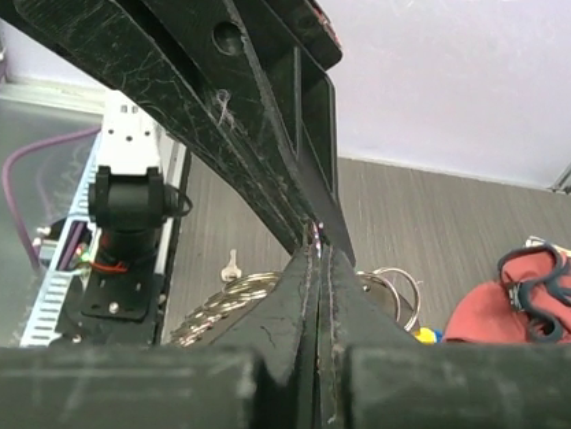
Please tell me the depth of pixel x=481, y=213 as seen from the camera.

0.867 meters

How much further away from here is pixel x=551, y=69 than pixel x=475, y=398?

0.800 meters

please estimate depth for pixel x=362, y=267

0.736 meters

From where the camera stands, is pixel x=495, y=92 or pixel x=14, y=165 closer?

pixel x=14, y=165

I'd like the distance from the camera to pixel x=222, y=166.

0.166 meters

I need the actual distance from pixel x=551, y=69 to pixel x=495, y=92, not the on-screen one.

0.094 meters

